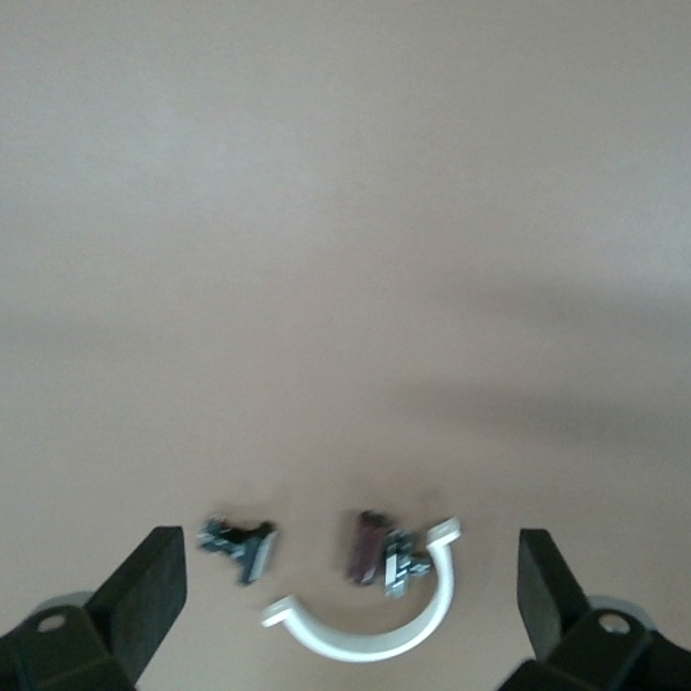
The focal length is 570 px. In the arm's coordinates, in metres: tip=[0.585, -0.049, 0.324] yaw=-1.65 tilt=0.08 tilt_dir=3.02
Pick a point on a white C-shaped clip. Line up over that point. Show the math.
White C-shaped clip: pixel (367, 644)
Spot straight below the gripper: (376, 353)
Offset right in the picture ~ -0.015 m
Offset up in the picture ~ -0.283 m
Picture right, in the arm's axes = (cos(yaw), sin(yaw)) = (cos(-1.65), sin(-1.65)) = (-0.079, -0.997)
Picture up, in the arm's axes = (-sin(yaw), cos(yaw)) = (0.997, -0.079)
Move = offset right * picture right + offset up * picture up = -0.015 * (-0.079, -0.997) + (-0.283) * (0.997, -0.079) = (-0.281, 0.037) m
New position = tip + move = (0.585, -0.049) + (-0.281, 0.037) = (0.304, -0.012) m
Length of the move = sqrt((-0.281)**2 + 0.037**2) = 0.283 m
Lined up before the move (within 0.02 m)? 0.283 >= 0.02, so no
